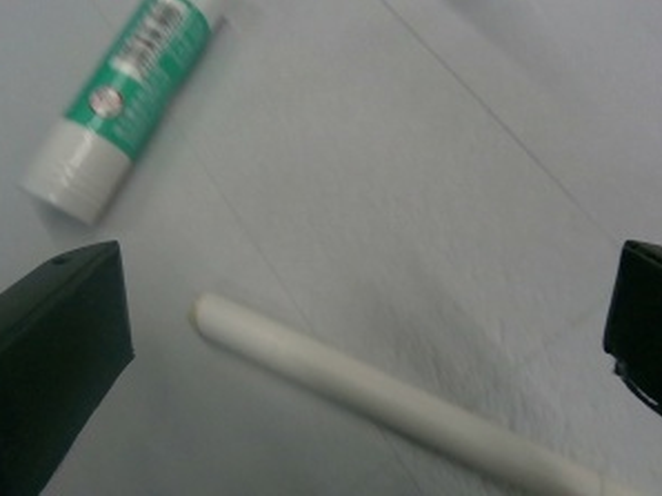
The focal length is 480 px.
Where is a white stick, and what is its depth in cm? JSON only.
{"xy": [398, 405], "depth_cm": 13.0}
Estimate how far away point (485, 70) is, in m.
0.171
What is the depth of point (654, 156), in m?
0.156
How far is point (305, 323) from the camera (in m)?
0.149
